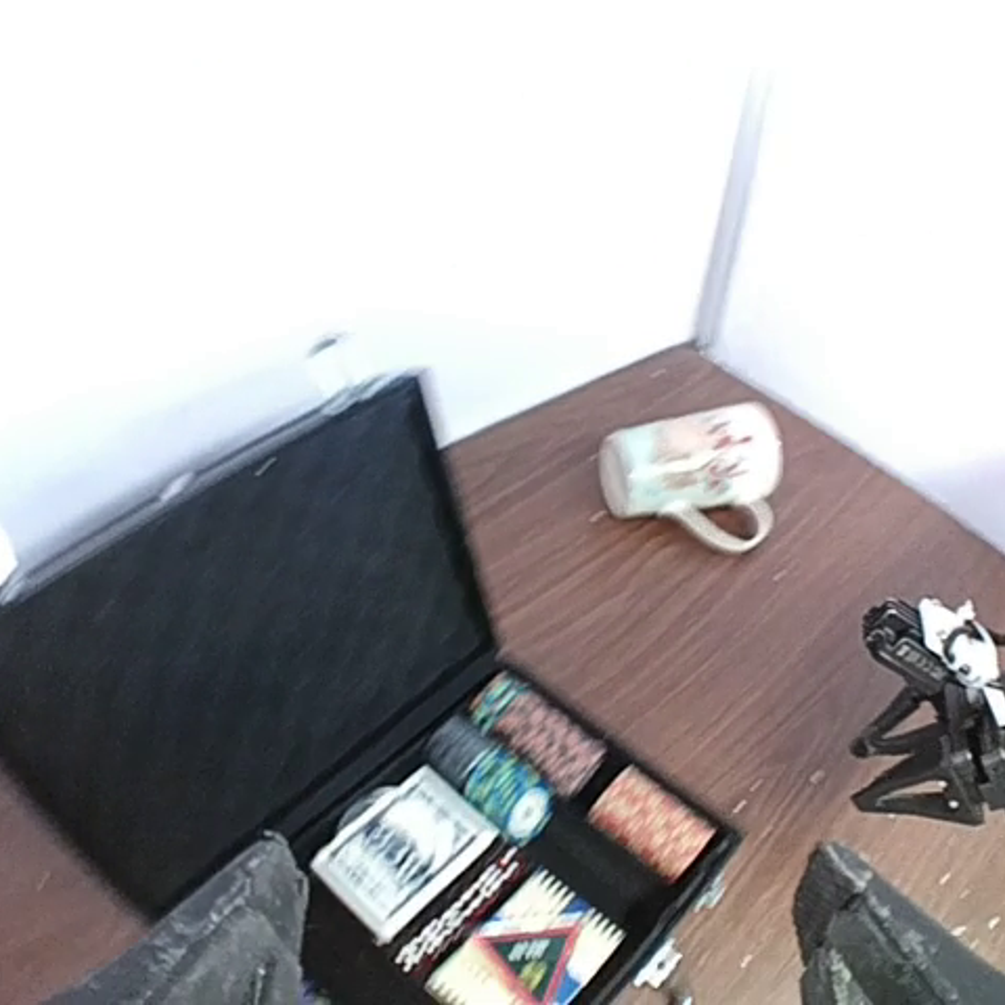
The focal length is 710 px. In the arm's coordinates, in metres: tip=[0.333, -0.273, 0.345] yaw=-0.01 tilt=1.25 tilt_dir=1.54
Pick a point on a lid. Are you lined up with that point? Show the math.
Lid: pixel (181, 679)
Spot straight below the gripper: below the image
Error right in the image: about -0.173 m
Error up in the image: about 0.148 m
Image right, in the arm's axes = (cos(yaw), sin(yaw)) = (cos(-0.01), sin(-0.01)) = (1.000, -0.010)
Image up, in the arm's axes = (-sin(yaw), cos(yaw)) = (0.010, 1.000)
Move = error right * image right + error up * image up = -0.173 * (1.000, -0.010) + 0.148 * (0.010, 1.000) = (-0.172, 0.150) m
Goal = tip + move = (0.333, -0.273) + (-0.172, 0.150) = (0.161, -0.123) m
Distance to move = sqrt((-0.172)^2 + 0.150^2) = 0.228 m
Lined up (within 0.02 m)? 0.228 >= 0.02, so no
